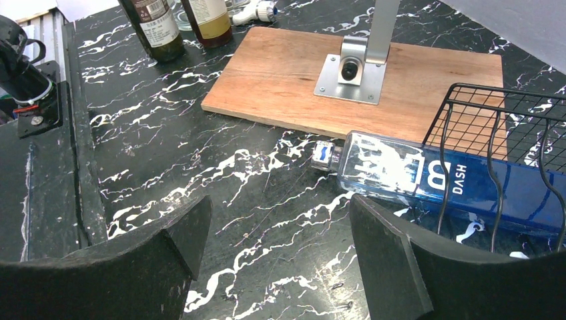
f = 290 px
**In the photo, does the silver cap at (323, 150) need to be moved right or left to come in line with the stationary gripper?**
left

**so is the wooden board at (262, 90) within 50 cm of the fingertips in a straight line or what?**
yes

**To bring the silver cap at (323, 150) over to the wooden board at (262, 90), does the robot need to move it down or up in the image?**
up

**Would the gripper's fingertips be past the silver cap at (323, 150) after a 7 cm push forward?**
no

